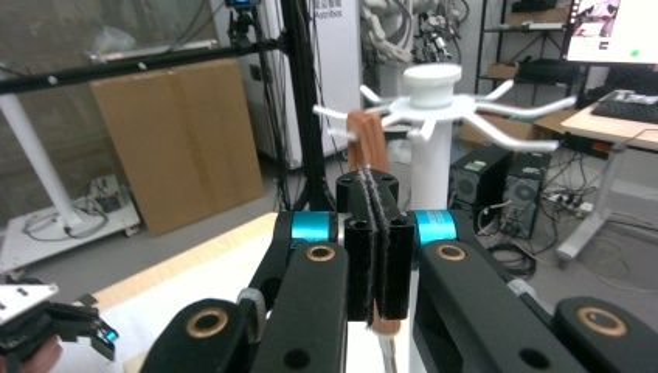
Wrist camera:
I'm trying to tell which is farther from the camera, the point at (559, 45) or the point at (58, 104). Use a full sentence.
As for the point at (559, 45) and the point at (58, 104), the farther away is the point at (559, 45).
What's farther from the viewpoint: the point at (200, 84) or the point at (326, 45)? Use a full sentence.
From the camera's viewpoint, the farther of the point at (200, 84) and the point at (326, 45) is the point at (326, 45).
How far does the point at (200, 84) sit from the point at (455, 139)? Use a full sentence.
Taking depth into account, the point at (455, 139) and the point at (200, 84) are 2.02 m apart.
